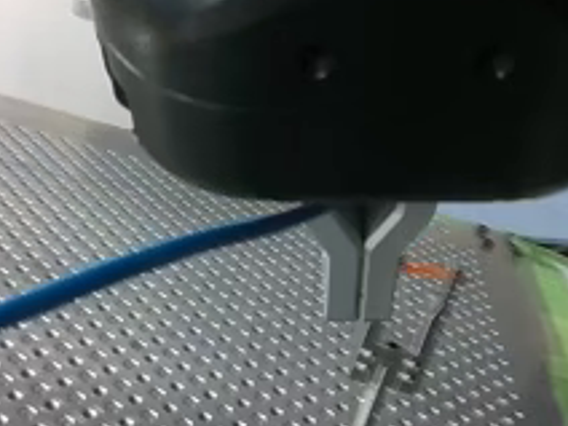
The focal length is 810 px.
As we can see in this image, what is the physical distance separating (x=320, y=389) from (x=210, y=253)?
0.163 meters

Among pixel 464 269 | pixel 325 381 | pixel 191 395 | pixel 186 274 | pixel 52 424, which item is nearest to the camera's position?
pixel 52 424

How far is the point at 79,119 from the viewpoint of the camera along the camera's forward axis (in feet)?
2.605

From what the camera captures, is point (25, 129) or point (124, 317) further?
point (25, 129)

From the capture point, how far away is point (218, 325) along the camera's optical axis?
1.762ft

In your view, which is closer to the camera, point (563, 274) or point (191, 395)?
point (191, 395)

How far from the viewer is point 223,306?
0.559m

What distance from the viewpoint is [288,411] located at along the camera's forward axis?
0.474 m

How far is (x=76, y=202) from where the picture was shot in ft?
2.100

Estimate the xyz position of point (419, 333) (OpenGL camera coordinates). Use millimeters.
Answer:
(99, -88, -589)

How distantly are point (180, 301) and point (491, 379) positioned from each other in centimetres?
22.3

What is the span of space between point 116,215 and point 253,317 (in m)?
0.154

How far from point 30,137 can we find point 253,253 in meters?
0.236

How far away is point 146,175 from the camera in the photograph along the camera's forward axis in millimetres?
715

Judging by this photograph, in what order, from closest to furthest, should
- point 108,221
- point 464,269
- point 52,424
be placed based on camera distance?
point 52,424
point 108,221
point 464,269

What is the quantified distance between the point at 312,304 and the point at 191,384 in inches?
5.72

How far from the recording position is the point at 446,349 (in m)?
0.582

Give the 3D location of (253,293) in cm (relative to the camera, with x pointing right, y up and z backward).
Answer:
(-2.2, -5.8, -58.6)

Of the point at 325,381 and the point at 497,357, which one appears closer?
the point at 325,381

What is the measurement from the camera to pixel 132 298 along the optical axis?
0.539 metres

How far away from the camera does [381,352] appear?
1.113 ft

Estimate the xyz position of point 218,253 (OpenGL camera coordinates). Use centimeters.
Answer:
(-5.0, -3.1, -62.4)

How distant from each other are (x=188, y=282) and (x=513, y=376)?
0.240 metres
